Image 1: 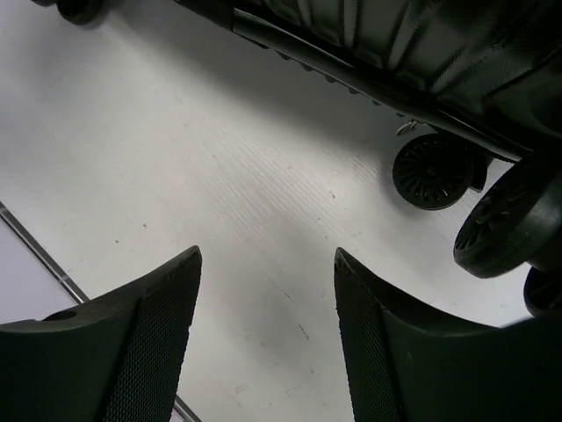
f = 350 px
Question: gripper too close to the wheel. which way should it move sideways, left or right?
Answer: Left.

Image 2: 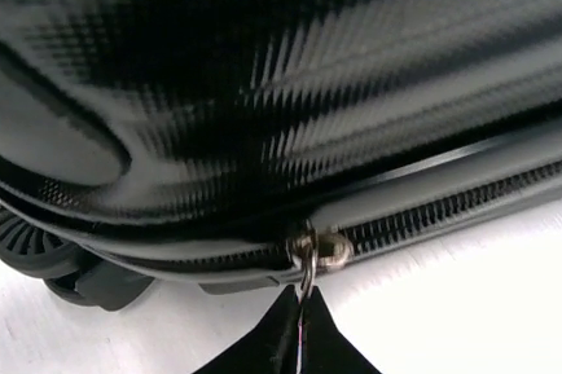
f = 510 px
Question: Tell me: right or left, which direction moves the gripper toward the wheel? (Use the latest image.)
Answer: Left.

